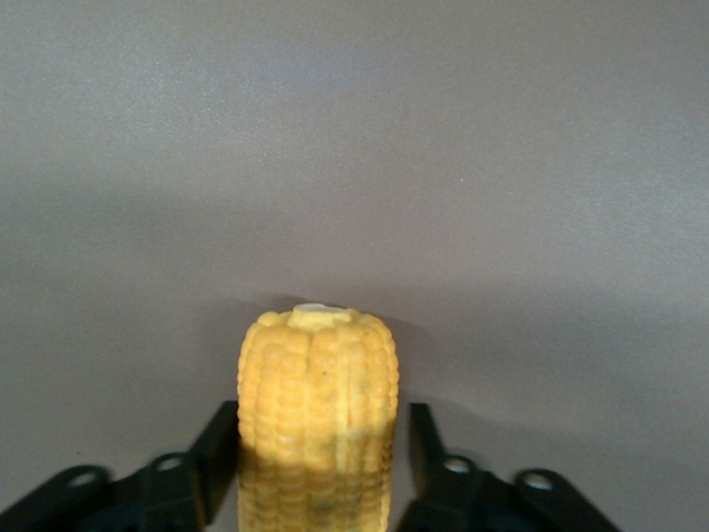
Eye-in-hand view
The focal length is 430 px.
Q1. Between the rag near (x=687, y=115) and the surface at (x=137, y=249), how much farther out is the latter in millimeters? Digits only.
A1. rag not found

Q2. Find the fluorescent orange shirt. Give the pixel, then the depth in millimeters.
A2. fluorescent orange shirt not visible

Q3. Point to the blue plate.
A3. not in frame

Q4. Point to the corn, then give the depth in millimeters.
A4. (x=317, y=416), 119 mm

